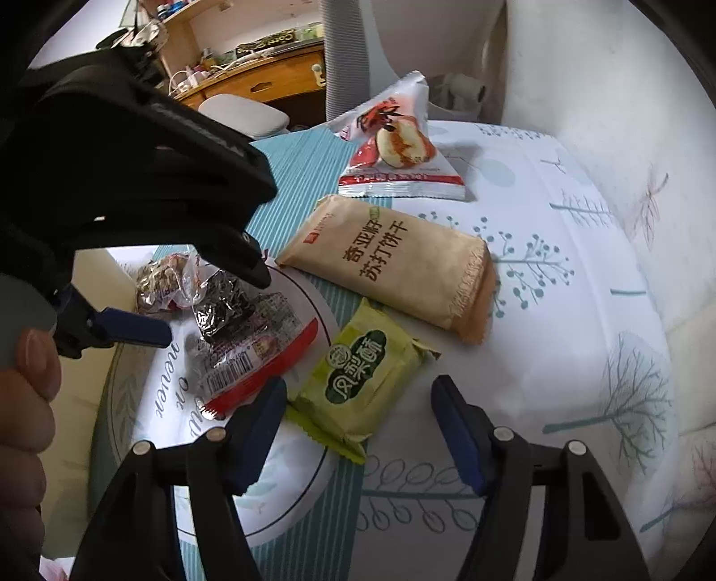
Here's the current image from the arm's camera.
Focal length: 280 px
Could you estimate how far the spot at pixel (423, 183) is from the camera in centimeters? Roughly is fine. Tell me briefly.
Roughly 18 centimeters.

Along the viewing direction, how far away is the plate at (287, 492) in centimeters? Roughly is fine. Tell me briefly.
Close to 11 centimeters.

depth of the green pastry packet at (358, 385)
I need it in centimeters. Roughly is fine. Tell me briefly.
Close to 12 centimeters.

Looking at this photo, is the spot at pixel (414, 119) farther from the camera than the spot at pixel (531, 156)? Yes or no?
no

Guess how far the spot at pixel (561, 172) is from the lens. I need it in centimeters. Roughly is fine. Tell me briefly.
Depth: 20 centimeters.

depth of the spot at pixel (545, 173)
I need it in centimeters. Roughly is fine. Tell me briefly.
Roughly 20 centimeters from the viewpoint.

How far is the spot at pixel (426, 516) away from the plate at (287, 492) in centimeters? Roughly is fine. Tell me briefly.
Approximately 7 centimeters.

